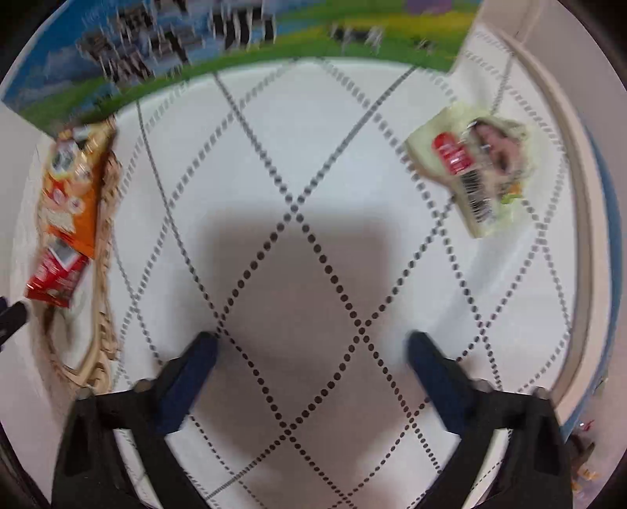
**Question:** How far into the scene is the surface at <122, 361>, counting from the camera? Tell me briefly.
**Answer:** The distance between the lens and the surface at <122, 361> is 10.8cm.

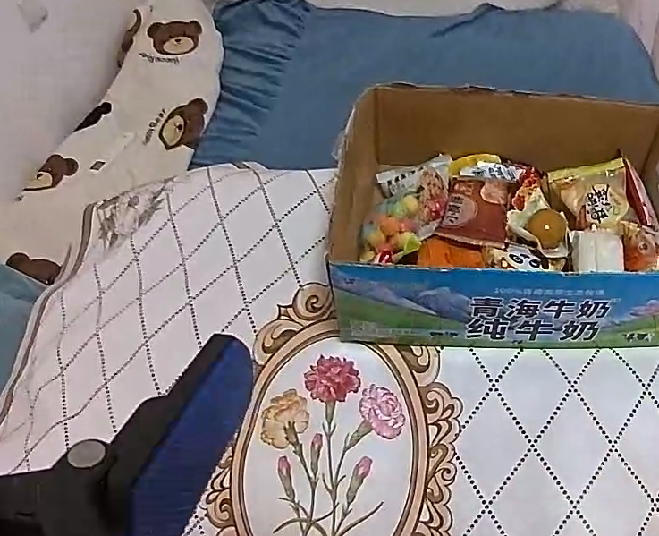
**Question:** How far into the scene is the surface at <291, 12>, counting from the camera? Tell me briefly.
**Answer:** The distance between the lens and the surface at <291, 12> is 156.7cm.

